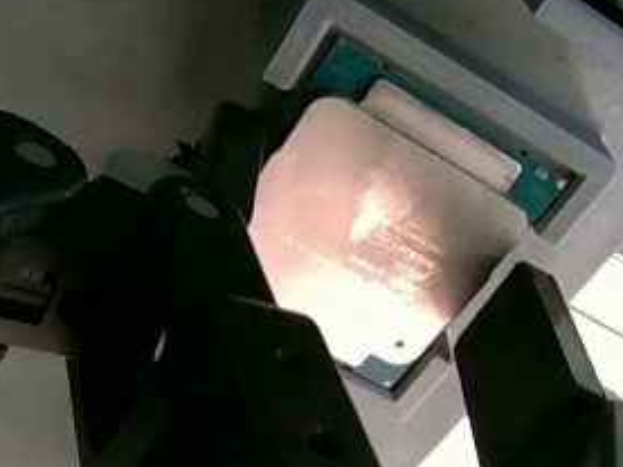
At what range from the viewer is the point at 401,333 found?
15.9cm

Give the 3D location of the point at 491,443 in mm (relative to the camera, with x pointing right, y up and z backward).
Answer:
(27, -32, -134)

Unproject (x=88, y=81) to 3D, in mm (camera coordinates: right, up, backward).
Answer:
(-38, 26, -153)

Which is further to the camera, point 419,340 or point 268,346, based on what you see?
point 419,340

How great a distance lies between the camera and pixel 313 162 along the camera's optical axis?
5.64 inches

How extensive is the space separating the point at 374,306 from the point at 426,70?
4.2 centimetres

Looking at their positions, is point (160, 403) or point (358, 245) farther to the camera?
point (358, 245)

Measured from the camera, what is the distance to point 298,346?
3.54 inches

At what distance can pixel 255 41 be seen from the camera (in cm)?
14.9

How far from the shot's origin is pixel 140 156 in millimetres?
125

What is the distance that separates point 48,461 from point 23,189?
11.7 cm

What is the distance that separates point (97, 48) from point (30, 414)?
0.084 metres

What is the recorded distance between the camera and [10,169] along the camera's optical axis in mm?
101

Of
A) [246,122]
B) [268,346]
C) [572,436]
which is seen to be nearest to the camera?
[268,346]

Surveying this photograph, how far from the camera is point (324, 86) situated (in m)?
0.140

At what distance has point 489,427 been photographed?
0.136m

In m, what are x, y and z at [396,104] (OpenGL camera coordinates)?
(0.013, 0.020, -0.140)

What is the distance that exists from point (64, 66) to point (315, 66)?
0.044 meters

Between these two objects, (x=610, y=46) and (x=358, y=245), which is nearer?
(x=610, y=46)

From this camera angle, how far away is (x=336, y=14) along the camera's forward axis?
0.135 meters

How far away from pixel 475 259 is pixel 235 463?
0.083 m

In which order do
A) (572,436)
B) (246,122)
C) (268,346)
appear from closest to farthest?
1. (268,346)
2. (572,436)
3. (246,122)

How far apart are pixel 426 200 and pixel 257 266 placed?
4.9 centimetres
